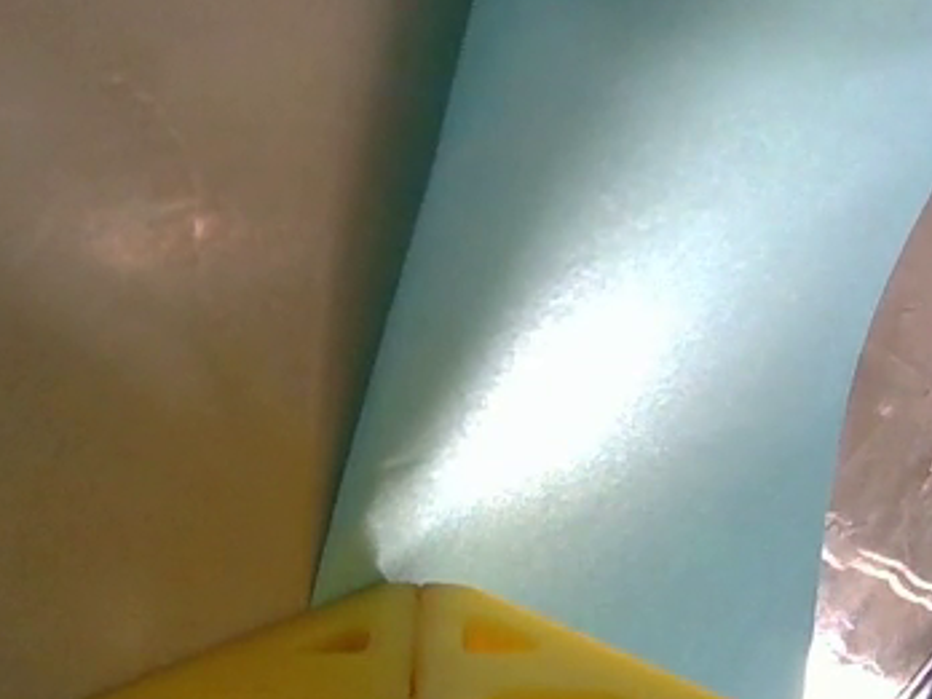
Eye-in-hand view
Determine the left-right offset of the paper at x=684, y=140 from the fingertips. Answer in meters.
I'd say 0.025 m to the right.
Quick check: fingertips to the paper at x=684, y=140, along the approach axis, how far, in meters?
I'd say 0.022 m.
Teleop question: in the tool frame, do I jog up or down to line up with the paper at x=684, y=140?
Move up.
